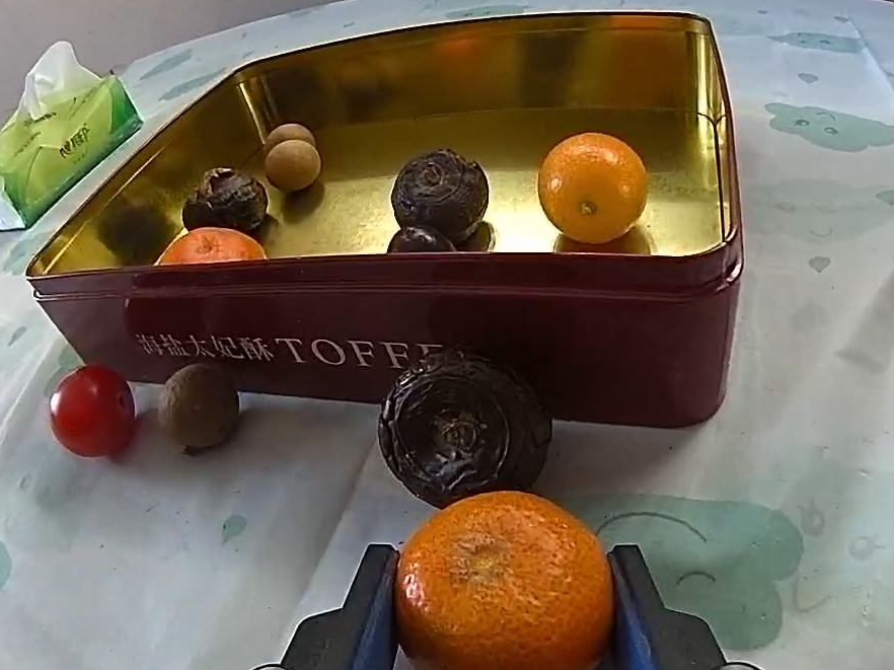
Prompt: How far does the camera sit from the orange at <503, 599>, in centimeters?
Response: 9.7

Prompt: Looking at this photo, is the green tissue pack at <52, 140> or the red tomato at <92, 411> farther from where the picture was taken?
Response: green tissue pack

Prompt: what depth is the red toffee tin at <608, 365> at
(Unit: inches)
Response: 5.5

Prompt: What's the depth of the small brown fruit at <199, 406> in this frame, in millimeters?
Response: 163

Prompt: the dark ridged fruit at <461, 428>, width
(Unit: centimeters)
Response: 3.7

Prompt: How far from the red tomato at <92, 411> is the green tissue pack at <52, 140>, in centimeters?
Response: 32.8

